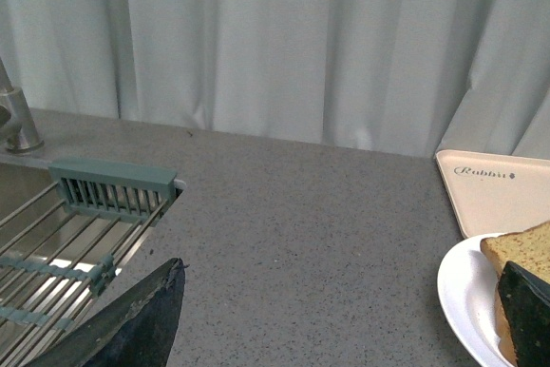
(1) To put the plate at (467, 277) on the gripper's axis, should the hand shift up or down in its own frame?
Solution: Down.
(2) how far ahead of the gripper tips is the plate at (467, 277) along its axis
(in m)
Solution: ~0.224 m.
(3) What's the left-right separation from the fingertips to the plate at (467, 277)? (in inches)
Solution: Right by 6.4 in.
